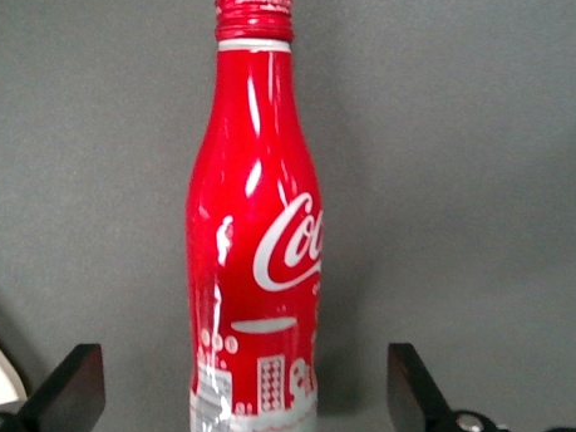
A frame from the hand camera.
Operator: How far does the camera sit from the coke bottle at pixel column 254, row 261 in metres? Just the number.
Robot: 0.164
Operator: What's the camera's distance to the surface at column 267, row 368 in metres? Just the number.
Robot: 0.174
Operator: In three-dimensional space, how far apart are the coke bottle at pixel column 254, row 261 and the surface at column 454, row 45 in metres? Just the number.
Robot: 0.118
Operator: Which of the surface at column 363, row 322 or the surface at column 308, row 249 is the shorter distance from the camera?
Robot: surface at column 308, row 249
